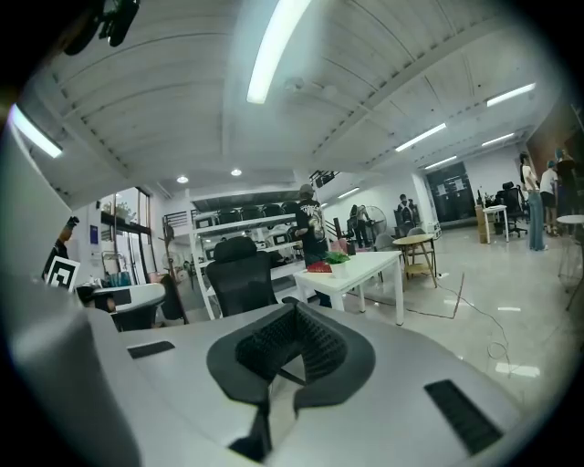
Looking at this photo, what's the depth of the plant seen at (338, 259)? Use m.

0.84 metres

Relative to the camera, is point (211, 125) farther off than point (234, 155)? Write 1 for yes and 0 for no.

0

Which is closer to the camera if you compare point (226, 157) and point (210, 228)?

Point (210, 228)

In this picture, how far from the camera is point (167, 242)? Use m.

1.43 metres

How far away from the viewer does point (397, 131) sit? Use m.

2.25 metres

What's the distance between point (234, 155) and the plant seen at (338, 259)? Use m.

2.69 metres

